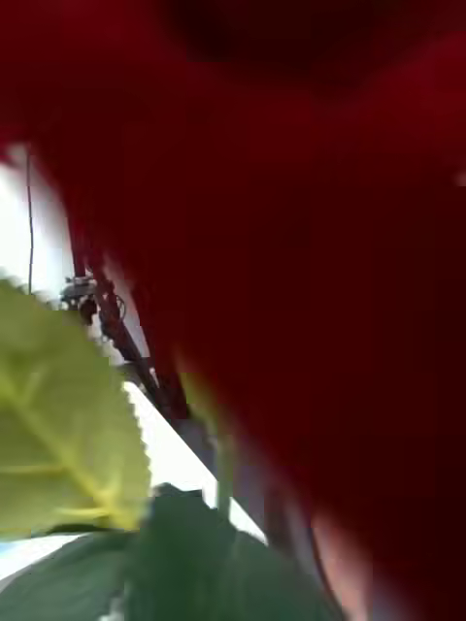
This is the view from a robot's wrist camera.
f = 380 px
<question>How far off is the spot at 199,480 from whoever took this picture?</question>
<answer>70 centimeters</answer>
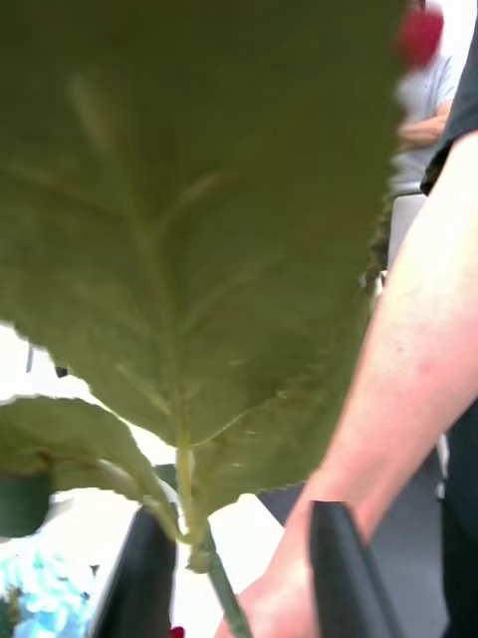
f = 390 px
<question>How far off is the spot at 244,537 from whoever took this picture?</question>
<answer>53 centimeters</answer>
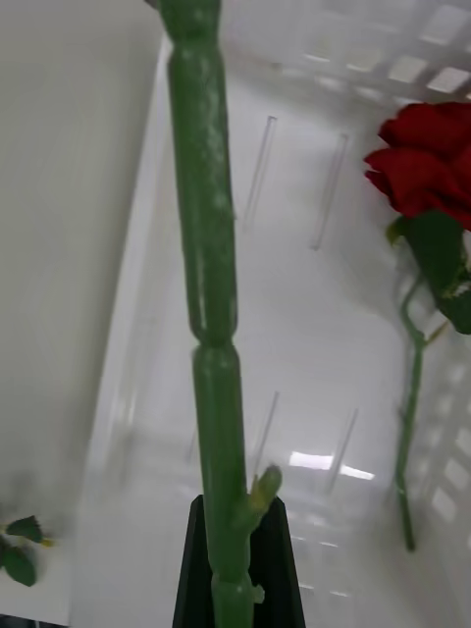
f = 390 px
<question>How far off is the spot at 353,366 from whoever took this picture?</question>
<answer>27 centimeters</answer>
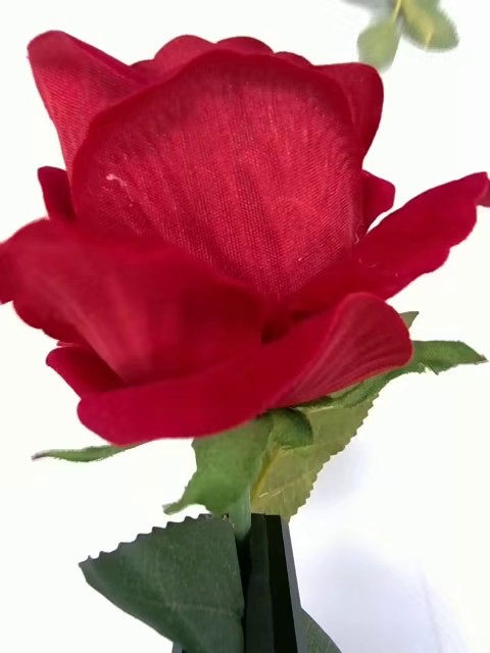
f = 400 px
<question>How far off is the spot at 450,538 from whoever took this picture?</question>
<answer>22 centimeters</answer>
